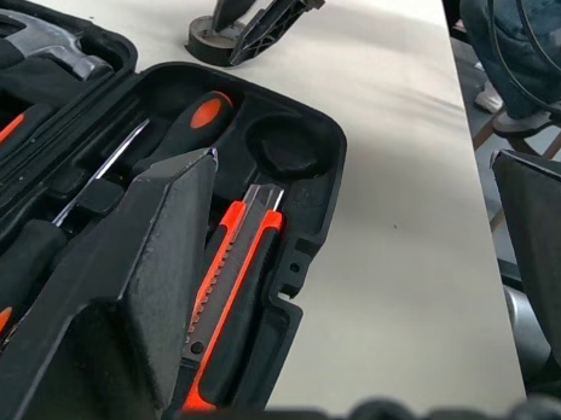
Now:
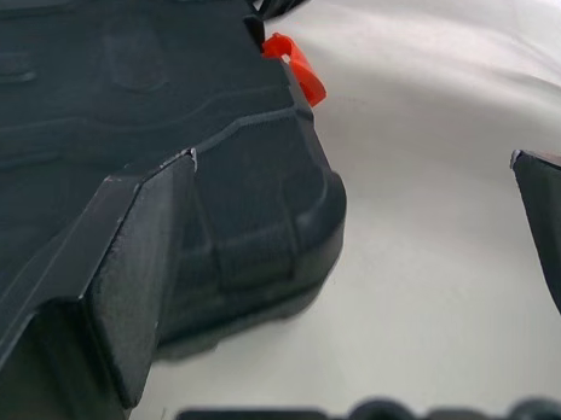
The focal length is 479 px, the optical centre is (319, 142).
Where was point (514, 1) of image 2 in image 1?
[401, 37]
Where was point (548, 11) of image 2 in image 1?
[431, 46]
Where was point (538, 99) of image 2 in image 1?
[415, 133]
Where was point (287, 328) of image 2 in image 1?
hidden
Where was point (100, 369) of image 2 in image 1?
on the gripper
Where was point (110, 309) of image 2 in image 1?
on the gripper
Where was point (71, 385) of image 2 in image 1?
on the gripper
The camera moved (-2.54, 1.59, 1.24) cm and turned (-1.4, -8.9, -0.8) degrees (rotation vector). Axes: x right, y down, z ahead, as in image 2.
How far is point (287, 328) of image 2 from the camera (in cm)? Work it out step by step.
Same point in image 1: hidden, so can't triangulate
Estimated depth ~ 18.3 cm
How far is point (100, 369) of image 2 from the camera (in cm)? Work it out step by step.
Same point in image 1: it moves with the camera, so can't triangulate
Estimated depth ~ 6.5 cm
